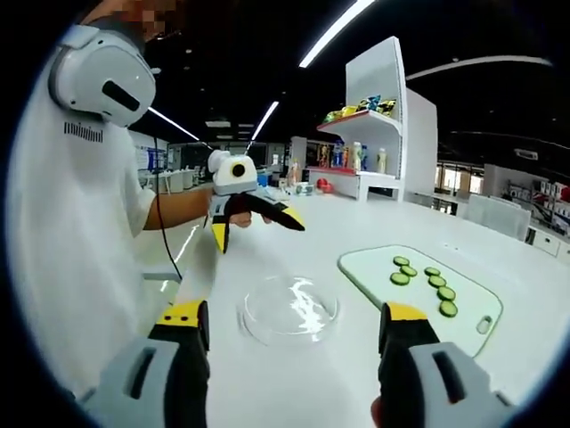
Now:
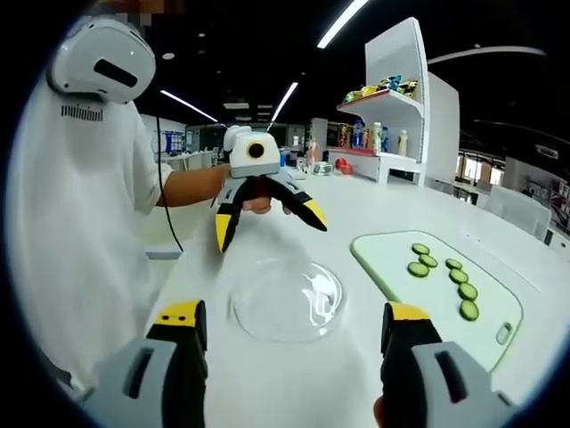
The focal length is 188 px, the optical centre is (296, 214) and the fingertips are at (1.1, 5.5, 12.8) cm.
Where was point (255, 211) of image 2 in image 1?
[239, 225]
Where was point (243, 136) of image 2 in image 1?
[227, 159]
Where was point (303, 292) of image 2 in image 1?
[296, 304]
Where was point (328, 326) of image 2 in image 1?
[321, 333]
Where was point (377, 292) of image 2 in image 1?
[365, 301]
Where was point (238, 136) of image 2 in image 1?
[222, 159]
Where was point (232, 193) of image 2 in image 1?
[221, 207]
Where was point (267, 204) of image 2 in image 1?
[249, 218]
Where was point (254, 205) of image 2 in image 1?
[239, 218]
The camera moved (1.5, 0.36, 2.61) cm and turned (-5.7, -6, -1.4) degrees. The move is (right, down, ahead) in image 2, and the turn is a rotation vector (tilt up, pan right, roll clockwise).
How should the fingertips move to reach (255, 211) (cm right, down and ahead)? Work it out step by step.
In image 1: (239, 225)
Lens distortion: too large to triangulate
Estimated depth: about 29.8 cm
Right of the camera: about -6.7 cm
Down from the camera: about -0.4 cm
From the fingertips = (right, down, depth) - fingertips = (-6.7, -0.4, 29.8) - (1.1, 5.5, 12.8) = (-7.8, -5.9, 17.0) cm
Between the fingers? no
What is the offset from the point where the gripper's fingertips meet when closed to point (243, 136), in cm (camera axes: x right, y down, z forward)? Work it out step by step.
In image 1: (227, 159)
Lens distortion: small
With the camera's turn undone = (227, 159) rotated by (5.7, 6, 1.4) degrees = (248, 139)
Disparity in x = 248 - 243 = 5 px, too small to triangulate
Estimated depth: about 24.4 cm
Right of the camera: about -7.6 cm
Down from the camera: about -11.0 cm
From the fingertips = (right, down, depth) - fingertips = (-7.6, -11.0, 24.4) - (1.1, 5.5, 12.8) = (-8.7, -16.5, 11.6) cm
Between the fingers? no
